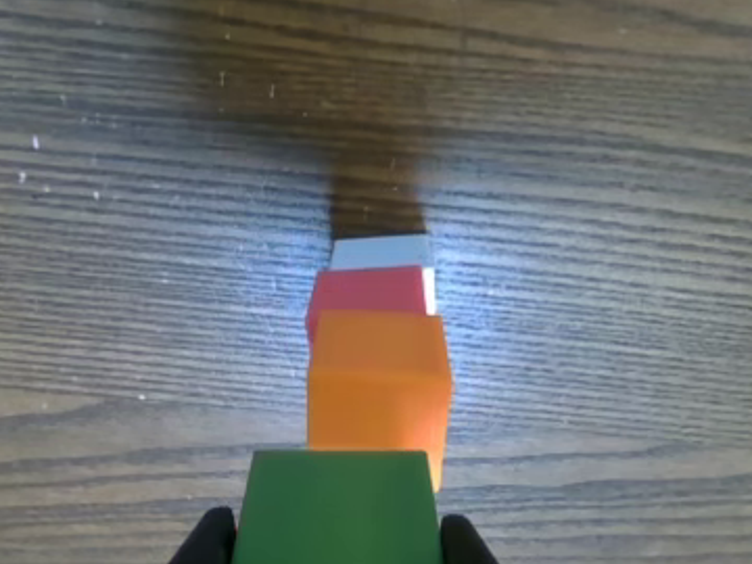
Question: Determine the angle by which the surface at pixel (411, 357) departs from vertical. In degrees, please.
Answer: 10

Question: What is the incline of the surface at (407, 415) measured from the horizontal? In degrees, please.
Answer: 10

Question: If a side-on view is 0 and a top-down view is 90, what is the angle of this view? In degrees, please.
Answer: 68

